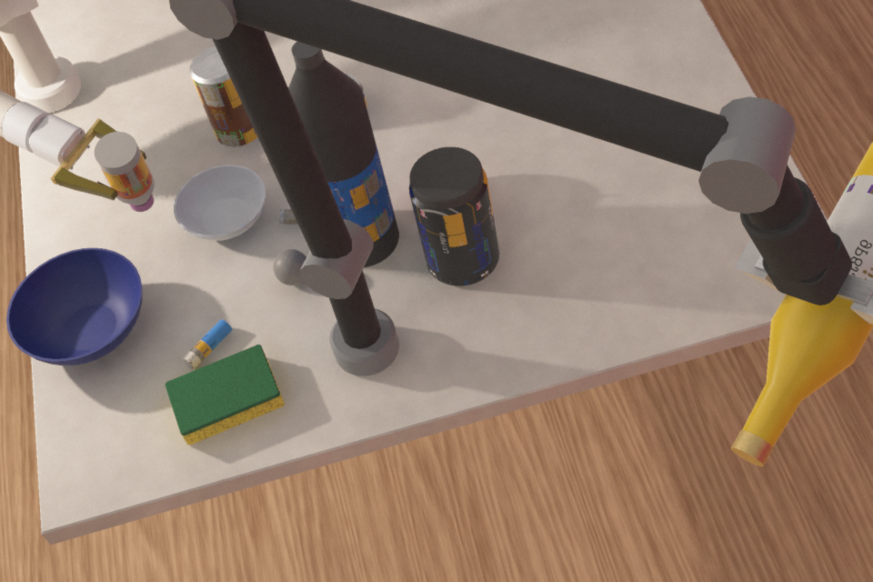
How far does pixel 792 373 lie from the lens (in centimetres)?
106.1

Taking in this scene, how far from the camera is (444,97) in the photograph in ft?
5.445

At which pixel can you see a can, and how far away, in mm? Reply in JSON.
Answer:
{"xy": [221, 100], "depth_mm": 1586}

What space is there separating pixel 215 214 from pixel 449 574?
0.925 meters

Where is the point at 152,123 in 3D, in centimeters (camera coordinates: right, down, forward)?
(-38.0, -22.4, 170.9)

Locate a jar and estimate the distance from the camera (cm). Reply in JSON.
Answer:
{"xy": [454, 215], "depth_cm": 136.7}

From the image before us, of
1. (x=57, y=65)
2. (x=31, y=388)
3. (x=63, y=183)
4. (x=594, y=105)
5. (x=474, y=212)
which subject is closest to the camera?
(x=594, y=105)

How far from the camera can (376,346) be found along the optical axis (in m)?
1.399

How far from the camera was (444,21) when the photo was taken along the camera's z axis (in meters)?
1.746

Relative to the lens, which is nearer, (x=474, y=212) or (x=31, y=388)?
(x=474, y=212)

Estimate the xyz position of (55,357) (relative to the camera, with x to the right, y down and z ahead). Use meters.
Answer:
(-0.441, 0.077, 1.476)

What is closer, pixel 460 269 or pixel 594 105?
pixel 594 105

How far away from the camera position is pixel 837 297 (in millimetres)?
1057

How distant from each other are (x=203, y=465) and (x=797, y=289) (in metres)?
0.675

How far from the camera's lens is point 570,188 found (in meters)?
1.538

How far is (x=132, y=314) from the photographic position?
4.918 ft

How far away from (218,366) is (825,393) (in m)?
1.330

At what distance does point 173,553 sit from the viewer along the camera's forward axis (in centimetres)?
233.7

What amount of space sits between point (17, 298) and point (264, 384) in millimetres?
329
